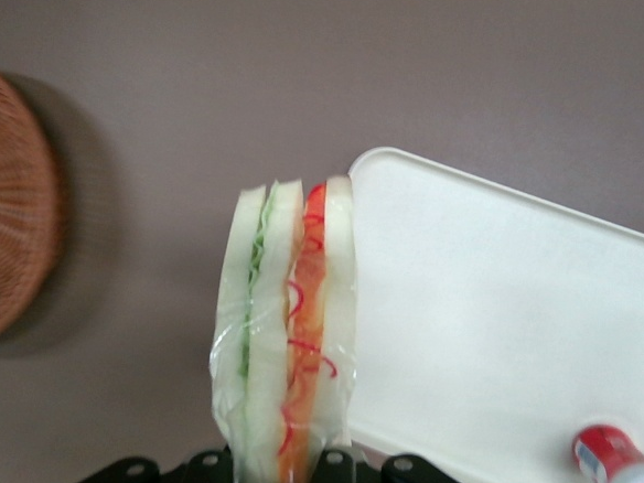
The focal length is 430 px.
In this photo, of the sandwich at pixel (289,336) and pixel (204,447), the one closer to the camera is the sandwich at pixel (289,336).
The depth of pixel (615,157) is 35.3 centimeters.
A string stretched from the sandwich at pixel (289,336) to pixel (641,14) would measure 40.5 centimeters.
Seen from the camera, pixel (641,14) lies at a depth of 34.7 centimeters.
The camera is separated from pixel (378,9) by 38.1 centimeters.
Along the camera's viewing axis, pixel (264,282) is 15.2 centimeters out.
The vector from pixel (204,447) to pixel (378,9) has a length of 44.5 centimeters.
